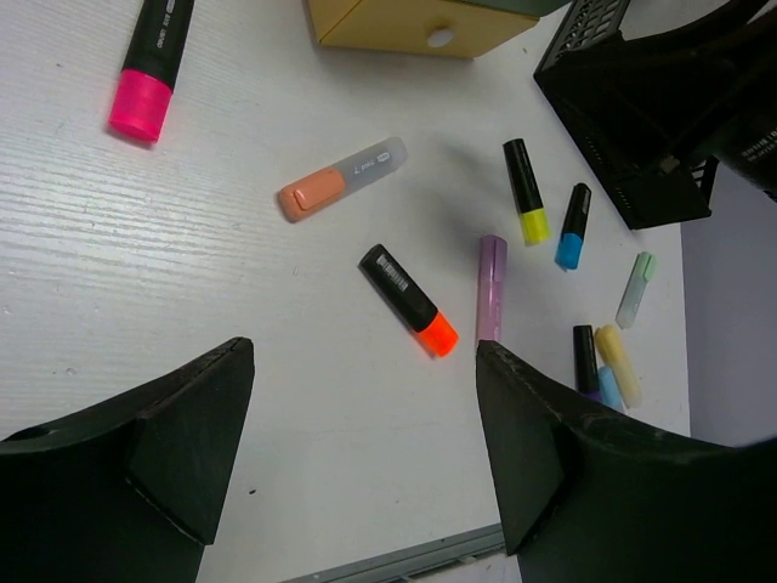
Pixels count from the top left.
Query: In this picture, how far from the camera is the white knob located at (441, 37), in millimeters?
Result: 369 millimeters
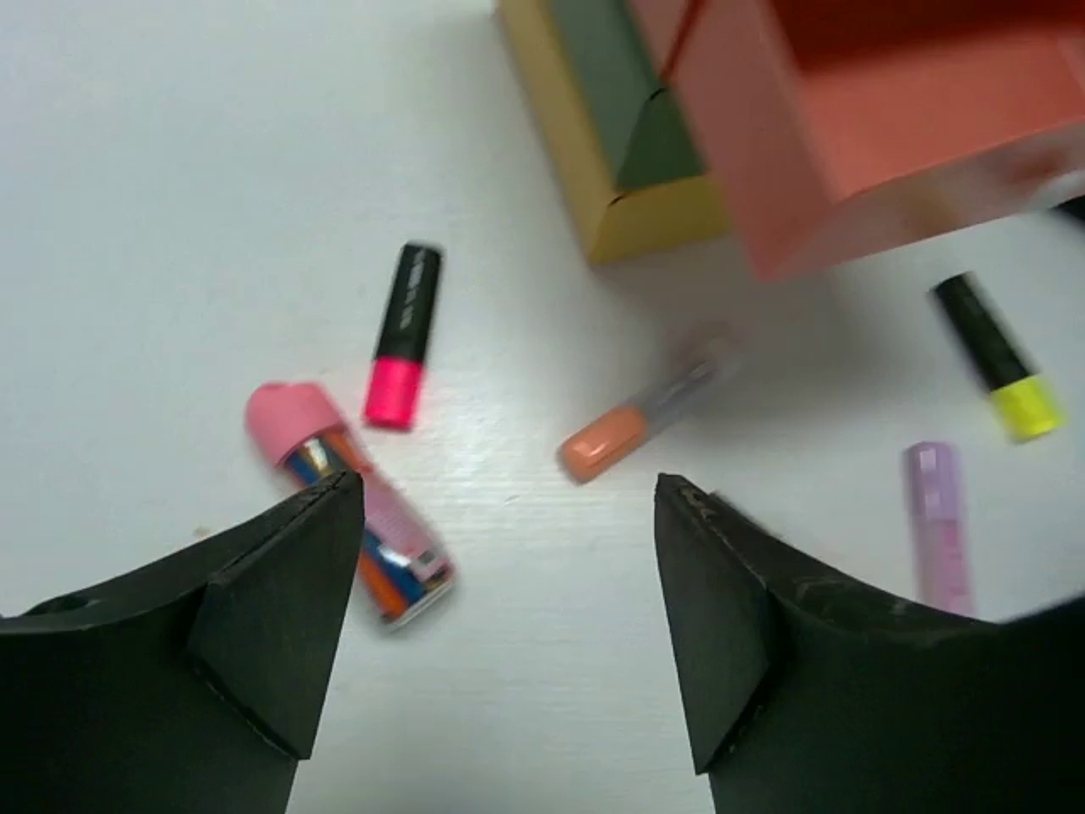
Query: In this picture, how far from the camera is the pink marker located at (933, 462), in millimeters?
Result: 369 millimeters
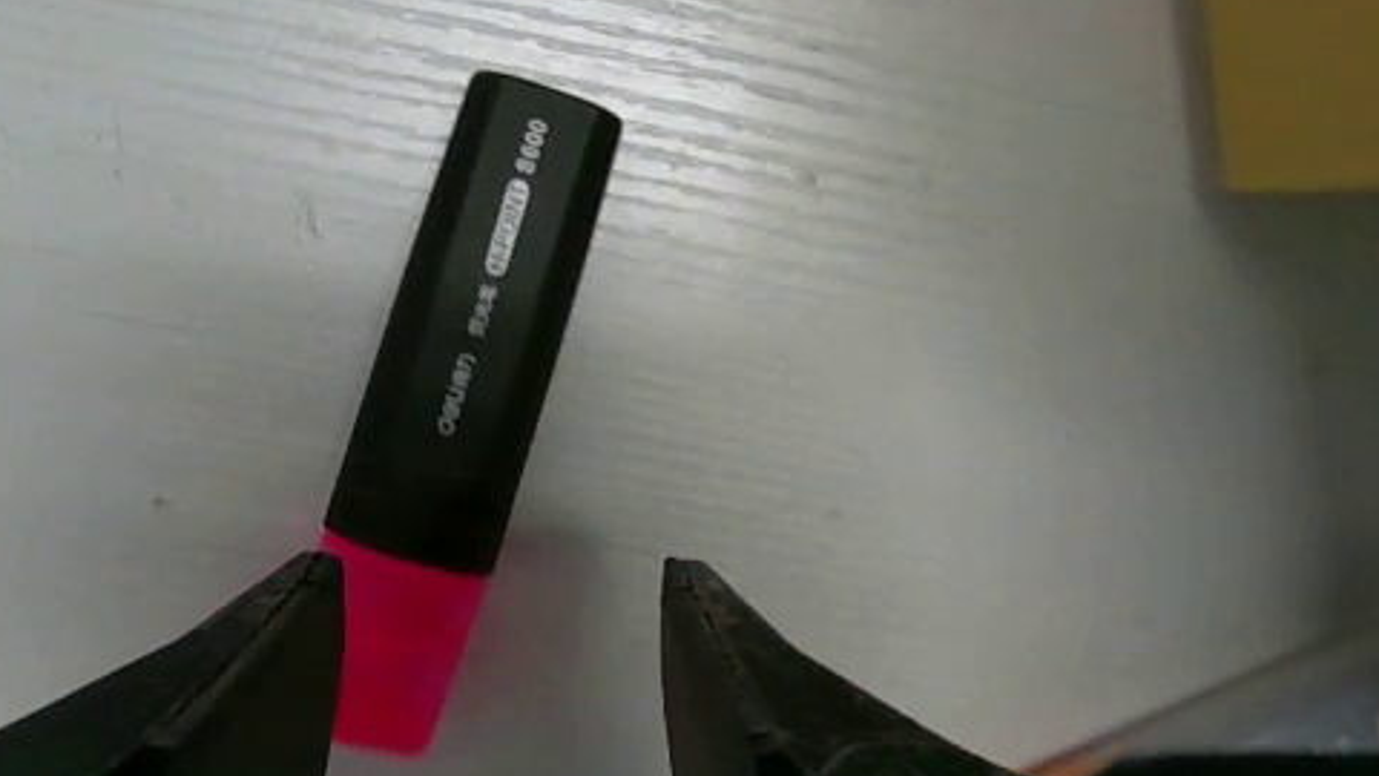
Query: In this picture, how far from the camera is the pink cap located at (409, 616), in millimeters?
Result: 174 millimeters
